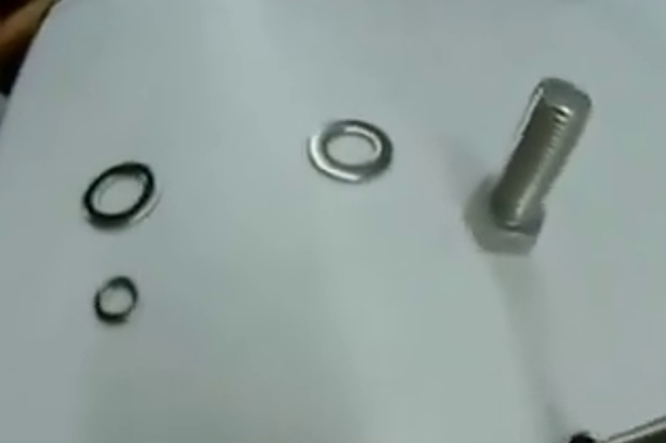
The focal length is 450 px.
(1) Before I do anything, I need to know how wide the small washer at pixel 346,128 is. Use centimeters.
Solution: 3.6cm
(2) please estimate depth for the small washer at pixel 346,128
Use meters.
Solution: 0.194m
